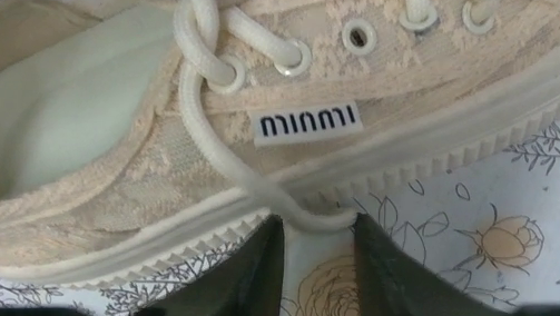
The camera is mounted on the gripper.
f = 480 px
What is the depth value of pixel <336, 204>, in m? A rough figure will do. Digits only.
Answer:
0.14
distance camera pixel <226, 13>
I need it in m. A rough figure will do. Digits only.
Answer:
0.11
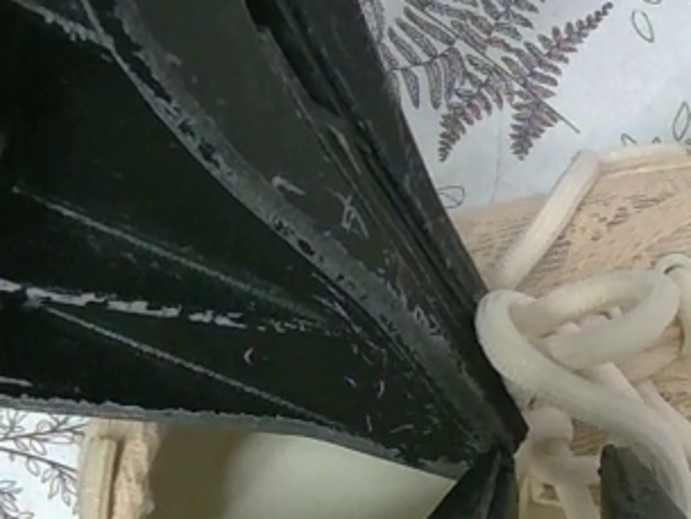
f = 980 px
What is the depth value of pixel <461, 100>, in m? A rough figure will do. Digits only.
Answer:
0.25
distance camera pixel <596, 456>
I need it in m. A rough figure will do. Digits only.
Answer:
0.15
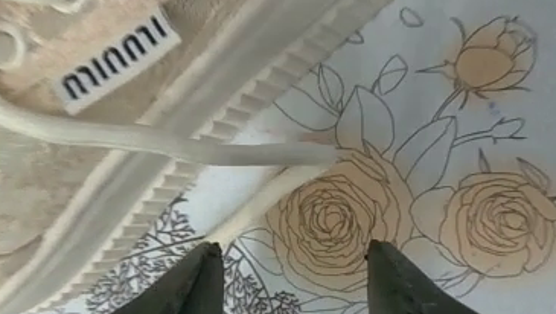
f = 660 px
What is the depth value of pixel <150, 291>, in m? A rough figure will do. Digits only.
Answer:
0.11
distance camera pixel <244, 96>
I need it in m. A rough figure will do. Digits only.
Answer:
0.13
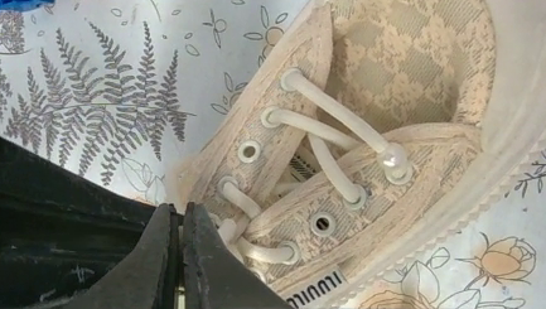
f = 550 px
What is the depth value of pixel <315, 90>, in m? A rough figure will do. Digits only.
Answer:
0.20
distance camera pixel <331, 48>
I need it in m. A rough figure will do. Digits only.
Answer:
0.20
